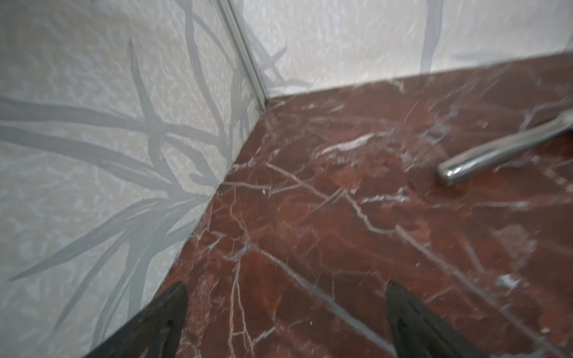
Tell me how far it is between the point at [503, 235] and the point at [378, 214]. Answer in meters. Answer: ~0.110 meters
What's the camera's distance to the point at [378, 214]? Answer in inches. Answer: ~9.6 inches
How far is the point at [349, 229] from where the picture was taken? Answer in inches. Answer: ~9.6 inches
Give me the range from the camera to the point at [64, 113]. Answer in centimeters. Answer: ~23.9 centimeters
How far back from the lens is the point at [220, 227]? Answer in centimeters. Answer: ~30.9 centimeters
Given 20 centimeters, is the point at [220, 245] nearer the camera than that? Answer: no
